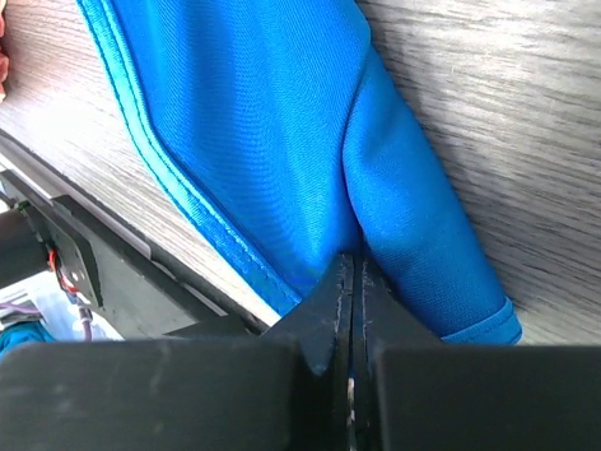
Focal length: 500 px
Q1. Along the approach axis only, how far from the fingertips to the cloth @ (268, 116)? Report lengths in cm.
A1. 2.2 cm

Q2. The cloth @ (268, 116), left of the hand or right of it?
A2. left

